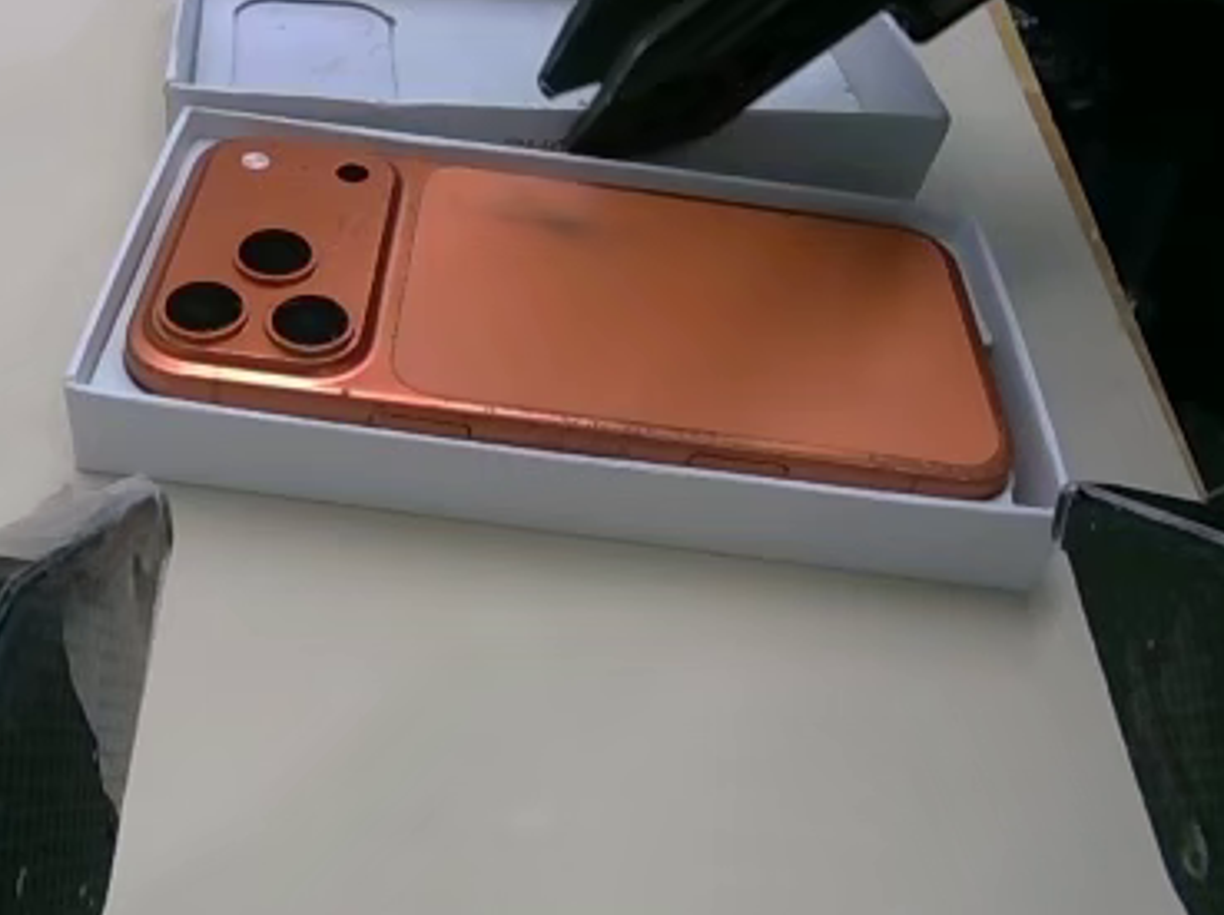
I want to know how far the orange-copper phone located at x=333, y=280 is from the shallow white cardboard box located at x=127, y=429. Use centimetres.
5 centimetres
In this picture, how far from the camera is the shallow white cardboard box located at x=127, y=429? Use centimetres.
22 centimetres
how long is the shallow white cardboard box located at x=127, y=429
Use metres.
0.18 metres
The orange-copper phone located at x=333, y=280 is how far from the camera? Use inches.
10 inches
